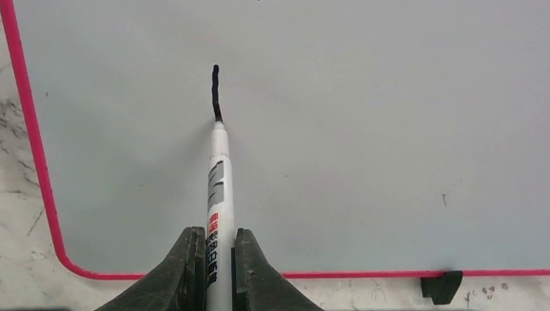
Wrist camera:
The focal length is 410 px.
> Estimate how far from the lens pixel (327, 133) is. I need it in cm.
22.5 centimeters
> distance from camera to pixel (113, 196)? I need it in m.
0.223 meters
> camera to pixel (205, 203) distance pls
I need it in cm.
23.6 centimeters
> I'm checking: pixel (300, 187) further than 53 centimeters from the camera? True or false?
false
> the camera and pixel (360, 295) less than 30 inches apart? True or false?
true
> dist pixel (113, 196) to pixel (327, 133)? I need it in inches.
4.8 inches
